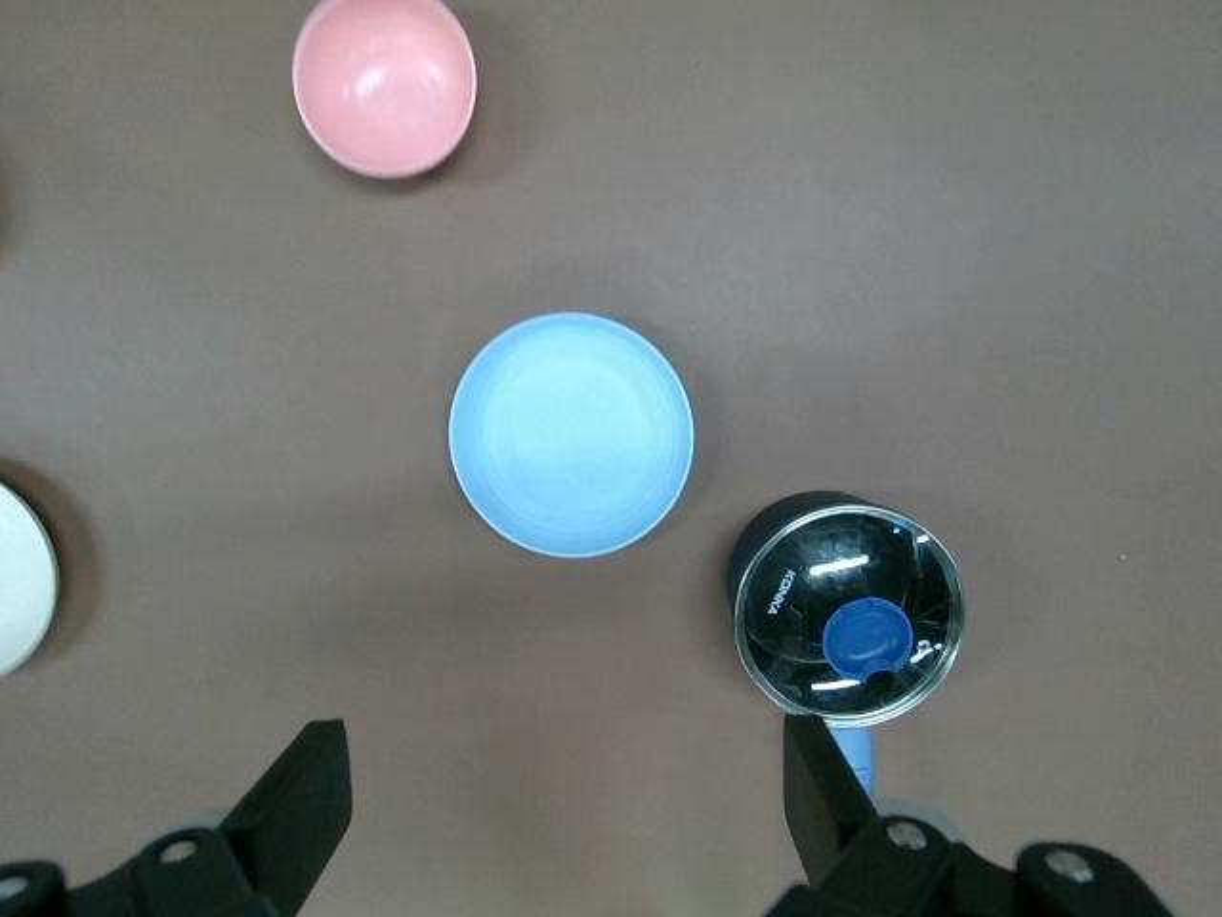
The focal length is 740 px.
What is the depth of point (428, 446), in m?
0.624
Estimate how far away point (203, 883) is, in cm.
9.6
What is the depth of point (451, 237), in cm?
59.9
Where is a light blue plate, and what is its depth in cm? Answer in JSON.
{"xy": [569, 415], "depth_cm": 61.3}
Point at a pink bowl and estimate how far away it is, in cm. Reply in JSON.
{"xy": [384, 67], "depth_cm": 57.7}
